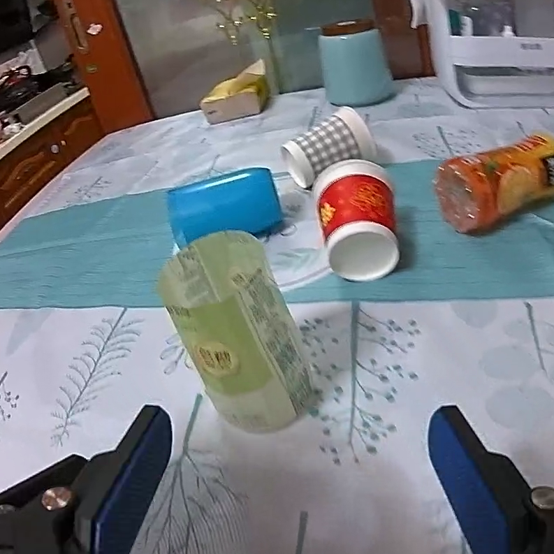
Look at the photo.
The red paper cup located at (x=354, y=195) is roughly 5.6 cm across.
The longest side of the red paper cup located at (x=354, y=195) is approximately 9.9 cm.
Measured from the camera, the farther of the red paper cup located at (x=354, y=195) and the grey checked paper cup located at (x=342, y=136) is the grey checked paper cup.
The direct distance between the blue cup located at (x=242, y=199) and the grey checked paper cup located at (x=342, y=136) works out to 13.4 cm.
